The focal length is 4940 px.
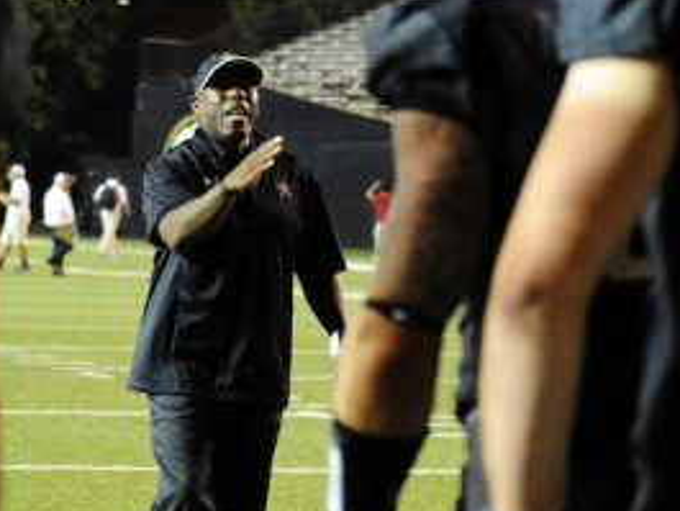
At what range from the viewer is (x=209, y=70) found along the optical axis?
15.3 metres

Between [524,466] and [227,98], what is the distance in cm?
985

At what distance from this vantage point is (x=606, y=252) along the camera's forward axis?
5.23 m

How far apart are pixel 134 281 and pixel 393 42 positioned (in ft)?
207

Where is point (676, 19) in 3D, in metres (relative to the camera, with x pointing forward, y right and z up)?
(5.16, 0.35, 0.25)

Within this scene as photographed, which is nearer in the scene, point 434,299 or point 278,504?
point 434,299

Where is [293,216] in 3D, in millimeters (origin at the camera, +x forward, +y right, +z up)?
(15206, -142, 118)

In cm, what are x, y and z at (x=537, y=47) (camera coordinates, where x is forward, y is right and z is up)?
(624, 25, 26)

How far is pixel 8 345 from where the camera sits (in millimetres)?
42430

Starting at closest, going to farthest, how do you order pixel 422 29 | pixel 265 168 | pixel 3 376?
1. pixel 422 29
2. pixel 265 168
3. pixel 3 376

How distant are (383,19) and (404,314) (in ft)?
1.23

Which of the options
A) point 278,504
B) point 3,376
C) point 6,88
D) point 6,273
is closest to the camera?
point 6,88

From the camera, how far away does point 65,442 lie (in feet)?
93.3

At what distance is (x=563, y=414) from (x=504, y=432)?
0.07 meters

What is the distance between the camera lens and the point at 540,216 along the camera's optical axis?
5184mm

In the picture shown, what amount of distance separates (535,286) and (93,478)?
20155mm

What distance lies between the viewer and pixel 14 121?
5112 millimetres

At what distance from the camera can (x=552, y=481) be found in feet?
18.0

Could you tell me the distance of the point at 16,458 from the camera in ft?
88.1

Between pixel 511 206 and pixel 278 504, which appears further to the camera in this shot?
pixel 278 504

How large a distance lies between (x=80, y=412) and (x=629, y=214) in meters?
26.7

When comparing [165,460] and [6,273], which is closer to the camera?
[165,460]

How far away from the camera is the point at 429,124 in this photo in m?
6.23
